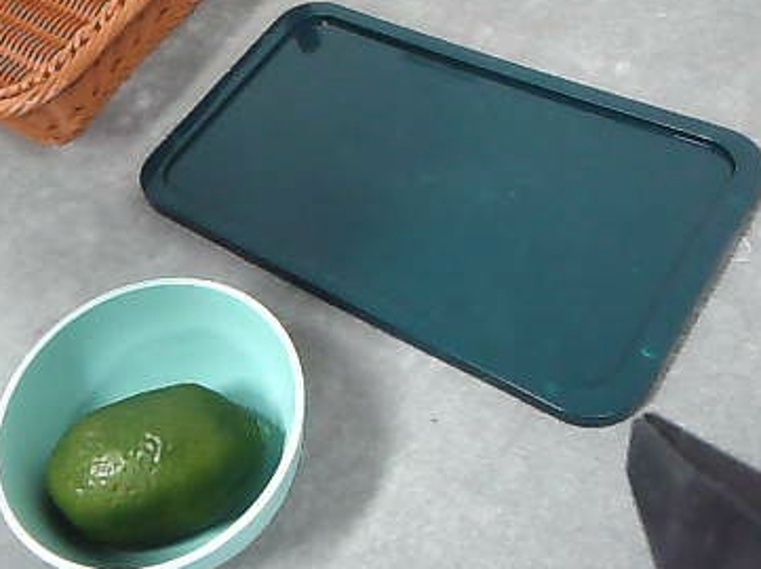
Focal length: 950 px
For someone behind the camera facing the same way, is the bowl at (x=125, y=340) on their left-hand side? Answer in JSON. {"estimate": "yes"}
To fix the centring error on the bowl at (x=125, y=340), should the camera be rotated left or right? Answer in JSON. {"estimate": "left"}
